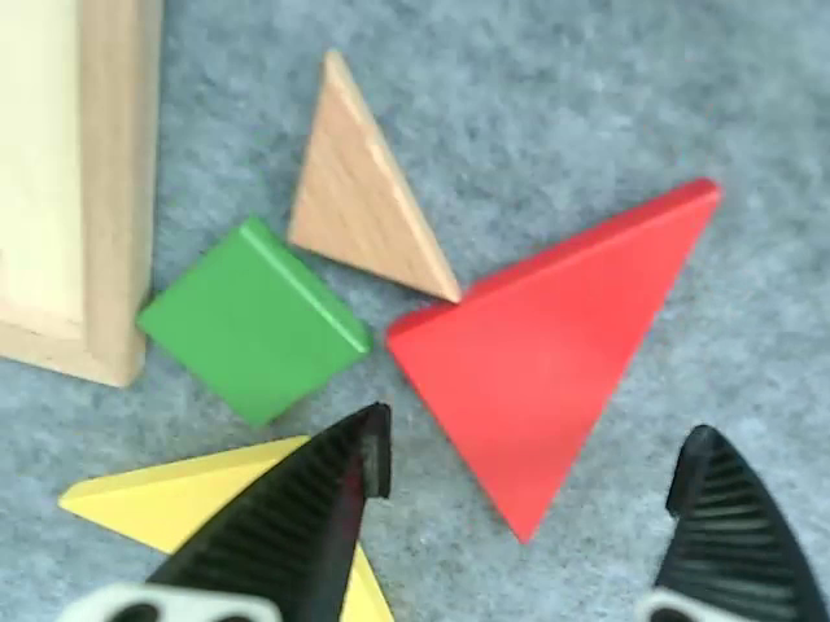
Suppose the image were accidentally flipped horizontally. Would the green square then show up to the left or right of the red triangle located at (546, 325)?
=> Right.
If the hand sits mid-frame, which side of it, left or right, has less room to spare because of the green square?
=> Left.
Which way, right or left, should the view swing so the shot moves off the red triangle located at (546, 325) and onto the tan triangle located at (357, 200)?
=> Left.
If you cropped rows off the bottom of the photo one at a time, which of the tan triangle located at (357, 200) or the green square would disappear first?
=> The green square.
